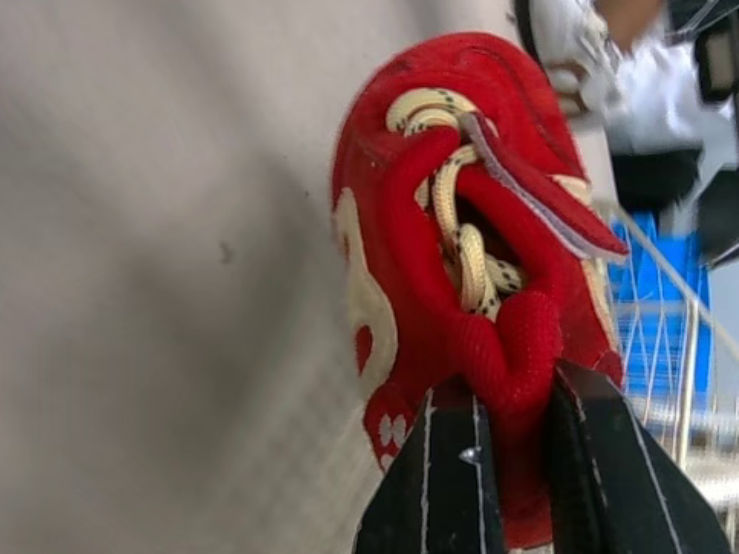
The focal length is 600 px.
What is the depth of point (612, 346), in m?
0.117
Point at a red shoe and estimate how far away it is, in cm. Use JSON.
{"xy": [472, 237], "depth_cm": 10.8}
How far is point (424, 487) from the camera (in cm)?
6.6
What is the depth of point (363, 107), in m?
0.140
